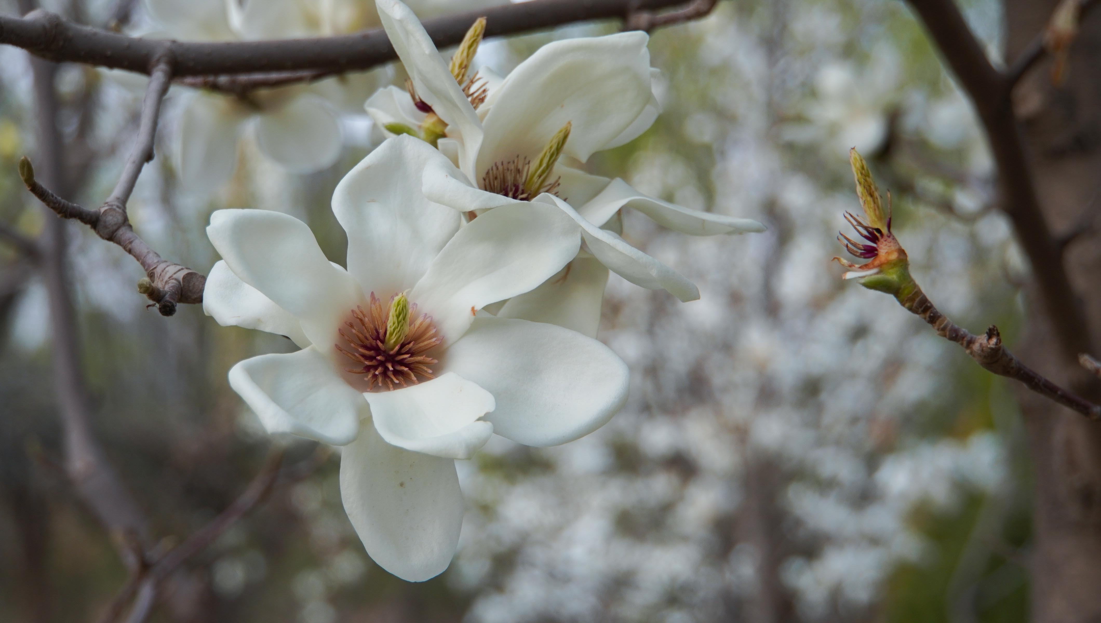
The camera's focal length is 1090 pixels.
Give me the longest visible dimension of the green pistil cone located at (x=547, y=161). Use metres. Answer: 0.027 m
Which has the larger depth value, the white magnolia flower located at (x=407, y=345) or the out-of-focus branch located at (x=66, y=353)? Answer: The out-of-focus branch
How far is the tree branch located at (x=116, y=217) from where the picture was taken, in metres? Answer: 0.316 m
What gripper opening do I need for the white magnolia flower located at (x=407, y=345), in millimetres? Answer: 98 mm
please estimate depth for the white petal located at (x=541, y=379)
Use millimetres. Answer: 311 mm
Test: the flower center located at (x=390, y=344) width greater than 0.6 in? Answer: Yep
